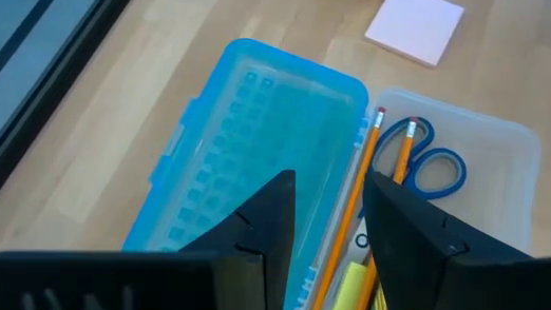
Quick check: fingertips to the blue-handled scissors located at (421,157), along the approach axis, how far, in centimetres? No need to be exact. The blue-handled scissors located at (421,157): 17 cm.
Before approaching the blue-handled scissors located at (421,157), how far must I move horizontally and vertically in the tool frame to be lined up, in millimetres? You'd move 94 mm to the right and 66 mm down.
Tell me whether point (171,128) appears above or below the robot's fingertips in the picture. In the picture, point (171,128) is above the robot's fingertips.
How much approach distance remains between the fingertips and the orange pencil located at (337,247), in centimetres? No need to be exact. 13 cm more.
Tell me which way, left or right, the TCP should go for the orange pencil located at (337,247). Right, no doubt.
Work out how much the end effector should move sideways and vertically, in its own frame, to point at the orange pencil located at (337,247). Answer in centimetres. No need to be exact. Aligning the claw with the orange pencil located at (337,247) in the tool frame takes 2 cm to the right and 12 cm down.
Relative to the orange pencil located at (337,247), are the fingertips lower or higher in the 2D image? The fingertips are higher in the 2D image.
